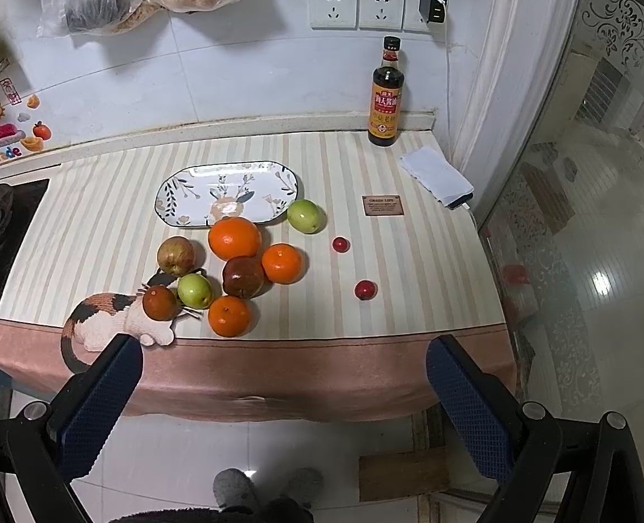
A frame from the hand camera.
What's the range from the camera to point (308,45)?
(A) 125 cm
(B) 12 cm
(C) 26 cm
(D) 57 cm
D

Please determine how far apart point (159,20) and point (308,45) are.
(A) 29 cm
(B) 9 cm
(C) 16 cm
A

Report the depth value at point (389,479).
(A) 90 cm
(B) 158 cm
A

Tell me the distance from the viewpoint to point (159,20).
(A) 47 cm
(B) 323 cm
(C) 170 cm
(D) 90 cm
A

